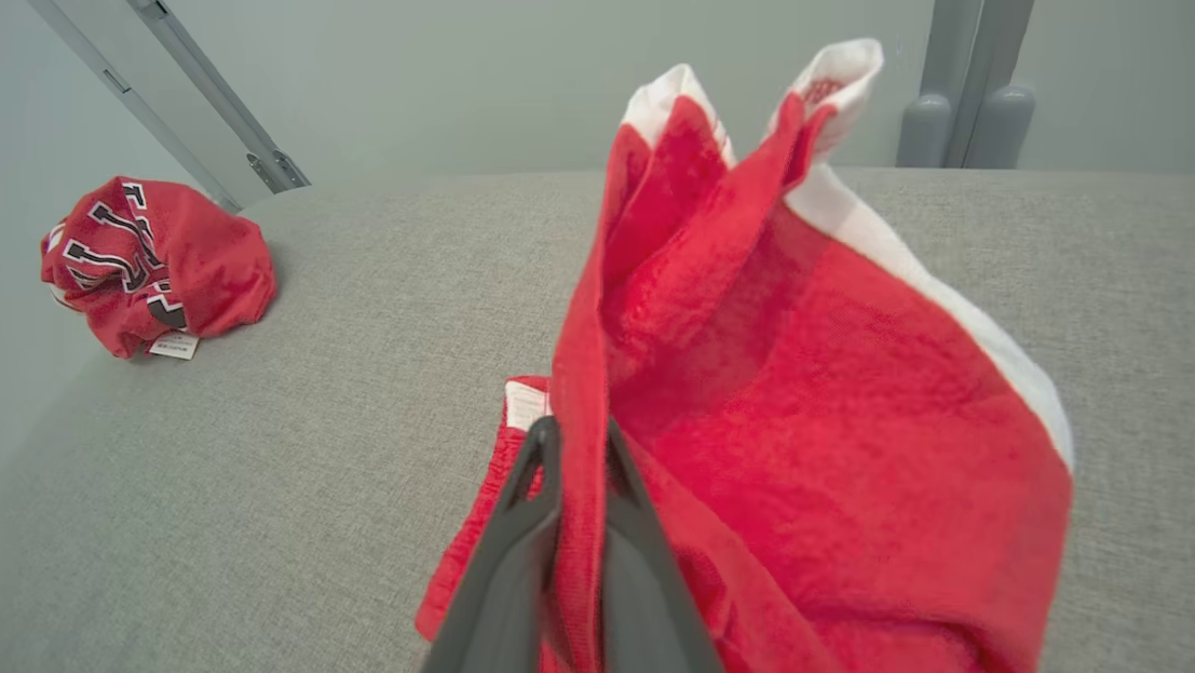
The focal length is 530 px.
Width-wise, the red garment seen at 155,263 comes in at 140mm.
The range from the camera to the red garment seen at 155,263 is 361mm.
